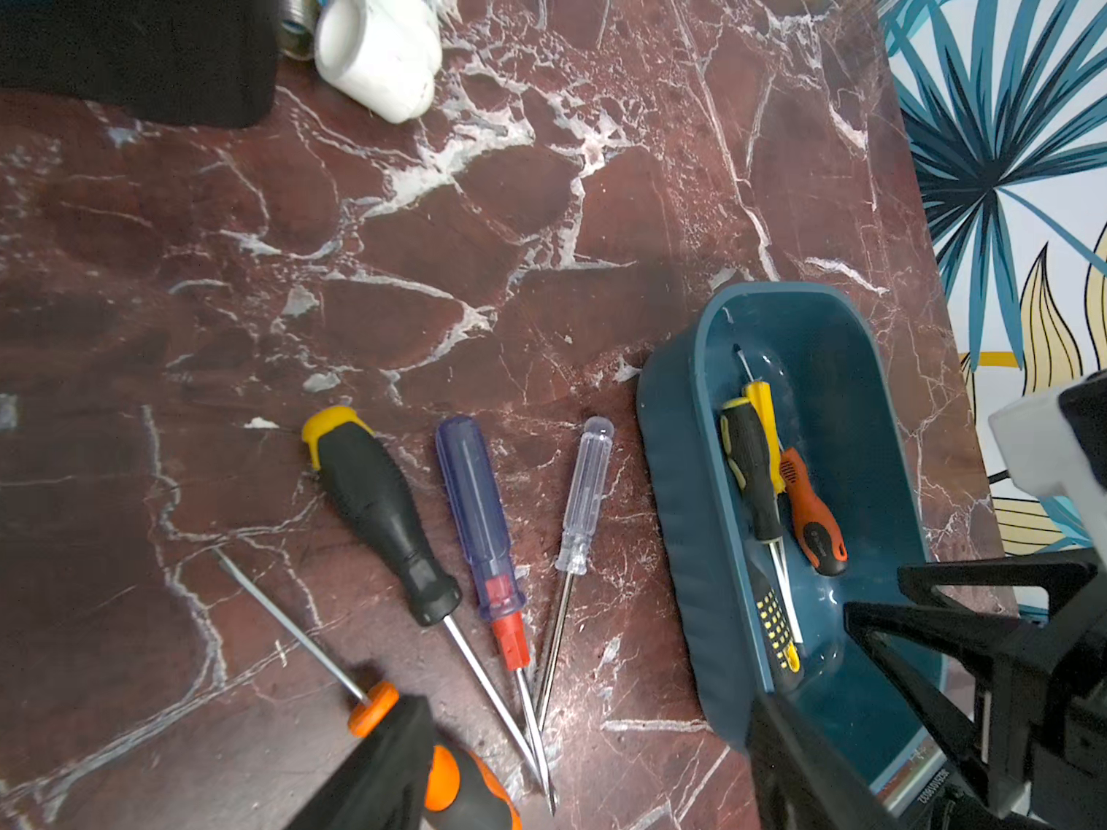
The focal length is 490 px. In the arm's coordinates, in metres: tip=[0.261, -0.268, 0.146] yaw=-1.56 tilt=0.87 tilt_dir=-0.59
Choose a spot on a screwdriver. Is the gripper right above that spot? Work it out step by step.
Screwdriver: pixel (471, 484)
Spot straight below the gripper: (412, 627)
Offset right in the picture ≈ 0.016 m
Offset up in the picture ≈ 0.055 m
Picture right, in the arm's axes = (cos(yaw), sin(yaw)) = (cos(-1.56), sin(-1.56)) = (0.011, -1.000)
Picture up, in the arm's axes = (-sin(yaw), cos(yaw)) = (1.000, 0.011)
Move = offset right * picture right + offset up * picture up = 0.016 * (0.011, -1.000) + 0.055 * (1.000, 0.011) = (0.055, -0.015) m
Goal = tip + move = (0.261, -0.268) + (0.055, -0.015) = (0.316, -0.283) m
Length of the move = sqrt(0.055^2 + (-0.015)^2) = 0.057 m
Lined up (within 0.02 m)? 0.057 >= 0.02, so no
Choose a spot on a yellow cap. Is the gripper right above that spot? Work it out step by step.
Yellow cap: pixel (325, 421)
Spot straight below the gripper: (412, 627)
Offset right in the picture ≈ -0.042 m
Offset up in the picture ≈ 0.072 m
Picture right, in the arm's axes = (cos(yaw), sin(yaw)) = (cos(-1.56), sin(-1.56)) = (0.011, -1.000)
Picture up, in the arm's axes = (-sin(yaw), cos(yaw)) = (1.000, 0.011)
Move = offset right * picture right + offset up * picture up = -0.042 * (0.011, -1.000) + 0.072 * (1.000, 0.011) = (0.072, 0.043) m
Goal = tip + move = (0.261, -0.268) + (0.072, 0.043) = (0.333, -0.225) m
Length of the move = sqrt(0.072^2 + 0.043^2) = 0.084 m
Lined up (within 0.02 m)? 0.084 >= 0.02, so no
